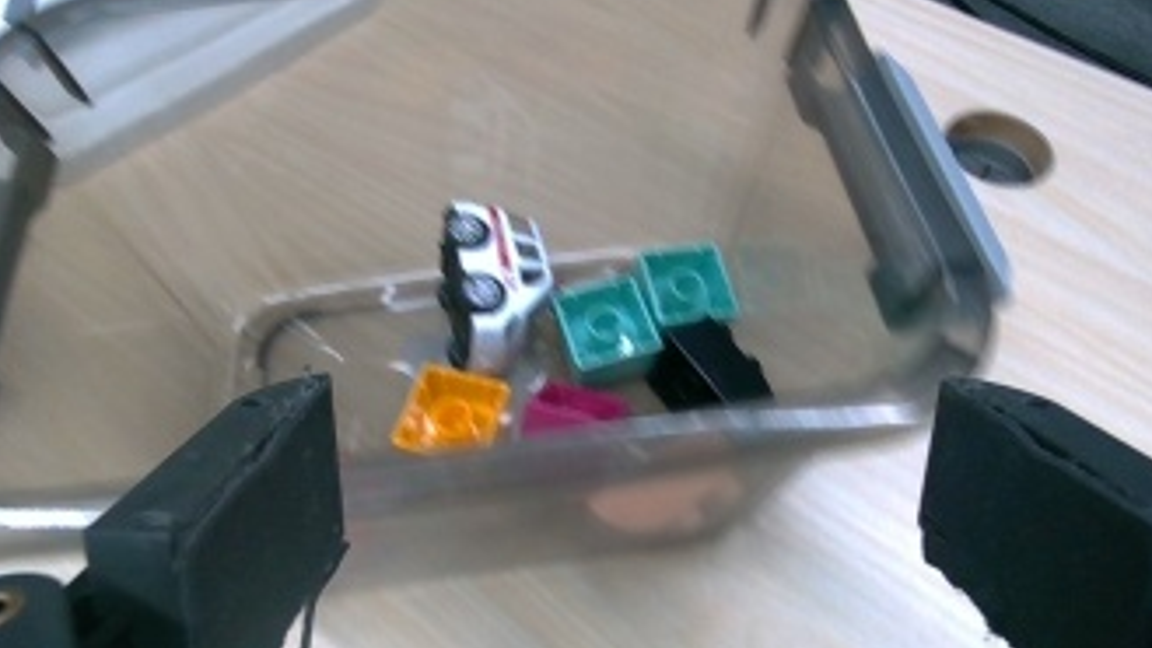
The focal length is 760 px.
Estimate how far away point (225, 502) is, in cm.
6.7
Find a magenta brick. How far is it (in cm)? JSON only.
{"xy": [576, 408], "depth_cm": 26.2}
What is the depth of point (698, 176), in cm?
28.8
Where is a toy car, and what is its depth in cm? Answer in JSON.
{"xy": [491, 278], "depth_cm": 26.6}
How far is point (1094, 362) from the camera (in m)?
0.300
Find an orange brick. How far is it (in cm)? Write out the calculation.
Position in the image: (453, 408)
Opposite edges: (404, 409), (509, 409)
Apparent size = 509 - 404 = 105 px
Actual size ≈ 3.7 cm
Depth = focal length × actual size / apparent size = 760 × 3.7 / 105 = 26.8 cm
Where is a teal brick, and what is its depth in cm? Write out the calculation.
Position in the image: (607, 331)
Opposite edges: (594, 281), (622, 379)
Apparent size = √((622 - 594)² + (379 - 281)²) = 102 px
Actual size ≈ 3.8 cm
Depth = focal length × actual size / apparent size = 760 × 3.8 / 102 = 28.3 cm
